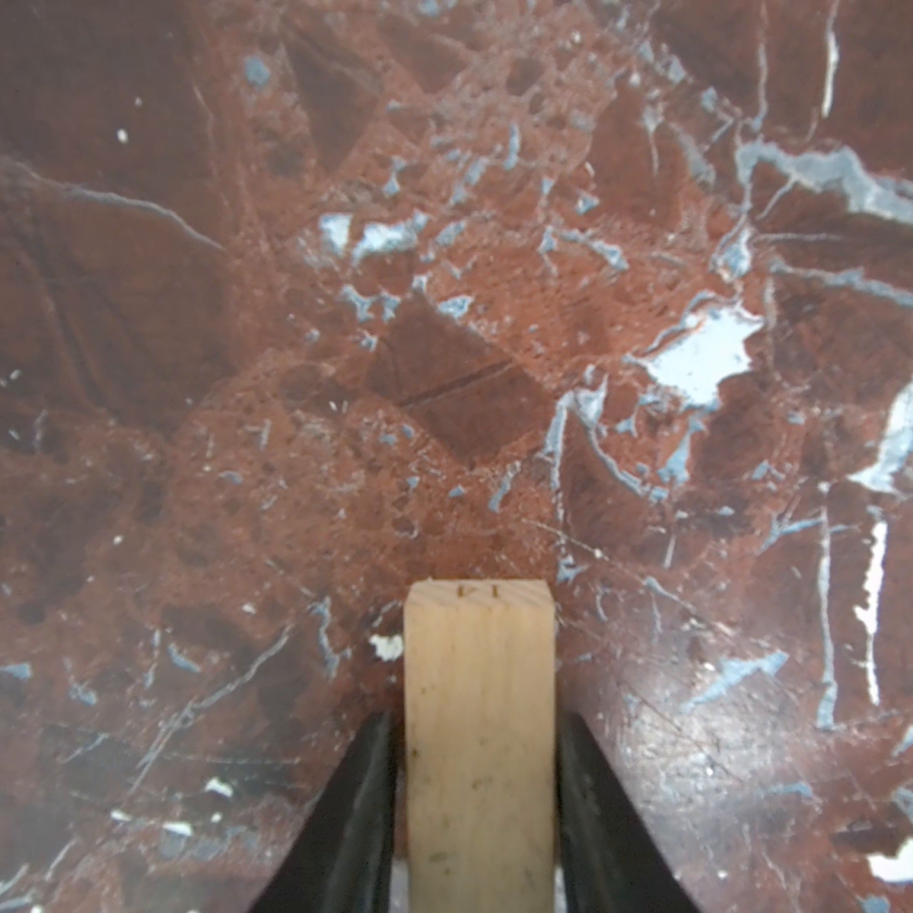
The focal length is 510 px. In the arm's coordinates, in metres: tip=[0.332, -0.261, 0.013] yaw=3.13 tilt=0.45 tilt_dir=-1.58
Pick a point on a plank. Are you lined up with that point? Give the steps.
Plank: at (478, 656)
Where the gripper would land: (477, 751)
Offset right in the picture ~ 0.001 m
Offset up in the picture ~ 0.020 m
Picture right, in the arm's axes = (cos(yaw), sin(yaw)) = (cos(3.13), sin(3.13)) = (-1.000, 0.012)
Picture up, in the arm's axes = (-sin(yaw), cos(yaw)) = (-0.012, -1.000)
Move = offset right * picture right + offset up * picture up = 0.001 * (-1.000, 0.012) + 0.020 * (-0.012, -1.000) = (-0.001, -0.020) m
Target = tip + move = (0.332, -0.261) + (-0.001, -0.020) = (0.331, -0.281) m
Length of the move = sqrt((-0.001)**2 + (-0.020)**2) = 0.02002 m
Lined up (within 0.02 m)? 0.02002 >= 0.02, so no
